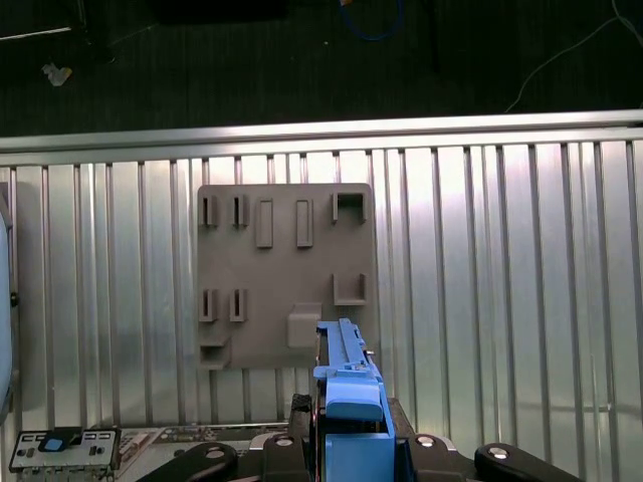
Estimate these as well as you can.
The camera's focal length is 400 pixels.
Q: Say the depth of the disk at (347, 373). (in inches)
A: 5.1 inches.
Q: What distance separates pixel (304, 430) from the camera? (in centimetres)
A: 11.6 centimetres.
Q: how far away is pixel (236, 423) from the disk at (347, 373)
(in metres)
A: 0.399 metres.
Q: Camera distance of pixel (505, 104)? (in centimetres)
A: 131.6 centimetres.
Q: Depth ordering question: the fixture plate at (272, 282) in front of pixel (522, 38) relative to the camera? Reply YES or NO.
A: YES.
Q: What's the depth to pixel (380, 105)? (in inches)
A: 51.6 inches.
